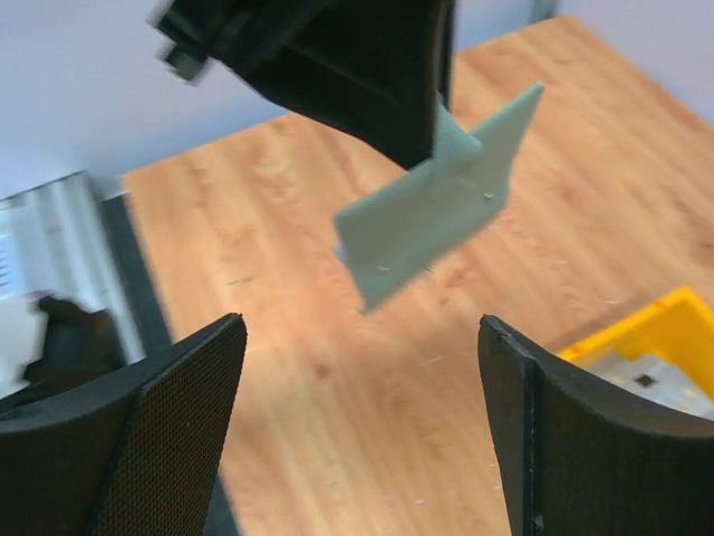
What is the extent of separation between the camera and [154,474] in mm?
92

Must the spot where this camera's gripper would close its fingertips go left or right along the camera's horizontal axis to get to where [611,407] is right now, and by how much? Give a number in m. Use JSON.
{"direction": "right", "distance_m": 0.040}

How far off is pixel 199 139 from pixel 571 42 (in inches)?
22.05

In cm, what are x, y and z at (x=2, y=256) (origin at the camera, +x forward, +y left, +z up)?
(54.7, 39.1, 1.3)

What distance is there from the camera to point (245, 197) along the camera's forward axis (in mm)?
575

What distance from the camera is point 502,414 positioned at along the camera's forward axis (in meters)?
0.12

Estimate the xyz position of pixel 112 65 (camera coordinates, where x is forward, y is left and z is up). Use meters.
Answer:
(0.527, 0.264, 0.219)

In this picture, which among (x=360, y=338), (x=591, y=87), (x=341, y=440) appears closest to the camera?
(x=341, y=440)

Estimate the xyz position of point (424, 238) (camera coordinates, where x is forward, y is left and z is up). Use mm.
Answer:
(210, -30, 13)

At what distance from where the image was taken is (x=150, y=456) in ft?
0.30

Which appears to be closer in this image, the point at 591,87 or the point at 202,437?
the point at 202,437

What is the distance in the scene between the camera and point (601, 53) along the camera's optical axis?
683 mm

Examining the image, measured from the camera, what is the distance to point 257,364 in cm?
46.8

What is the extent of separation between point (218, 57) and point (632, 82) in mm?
698

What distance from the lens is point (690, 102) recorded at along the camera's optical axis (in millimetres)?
619

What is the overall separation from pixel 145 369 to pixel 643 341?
0.46m

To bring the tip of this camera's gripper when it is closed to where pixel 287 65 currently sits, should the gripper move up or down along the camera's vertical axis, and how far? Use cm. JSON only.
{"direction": "up", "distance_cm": 8.3}

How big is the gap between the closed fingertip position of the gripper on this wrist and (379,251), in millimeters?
63

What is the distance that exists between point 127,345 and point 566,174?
0.52m

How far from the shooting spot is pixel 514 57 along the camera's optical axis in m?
0.69

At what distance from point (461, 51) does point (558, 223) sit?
324 mm

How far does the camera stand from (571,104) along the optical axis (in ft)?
2.07

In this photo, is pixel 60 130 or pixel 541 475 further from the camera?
pixel 60 130

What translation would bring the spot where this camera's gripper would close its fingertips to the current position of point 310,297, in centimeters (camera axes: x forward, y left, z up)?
(35.3, 4.9, -1.2)

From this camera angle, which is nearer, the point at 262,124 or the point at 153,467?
the point at 153,467

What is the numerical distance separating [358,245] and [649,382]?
1.154 feet

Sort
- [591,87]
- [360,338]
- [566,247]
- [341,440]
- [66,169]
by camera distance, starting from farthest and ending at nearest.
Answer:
[591,87], [66,169], [566,247], [360,338], [341,440]
